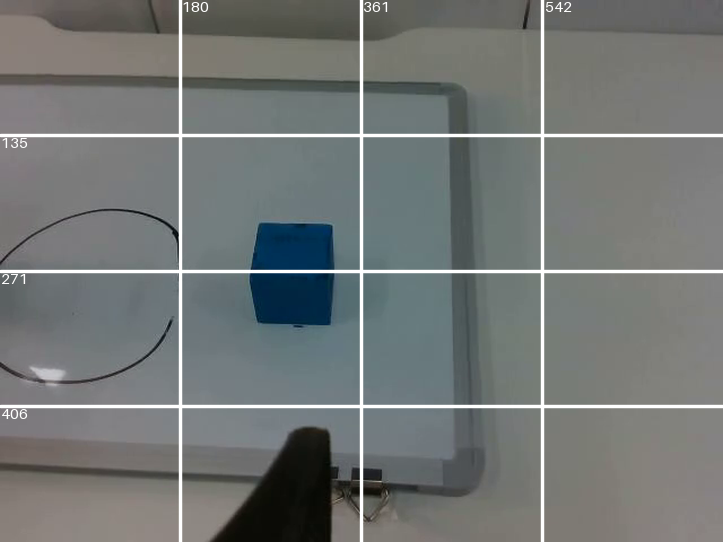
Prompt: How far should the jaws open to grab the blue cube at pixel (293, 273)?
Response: Approximately 52 mm

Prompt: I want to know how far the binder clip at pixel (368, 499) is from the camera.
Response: Approximately 394 mm

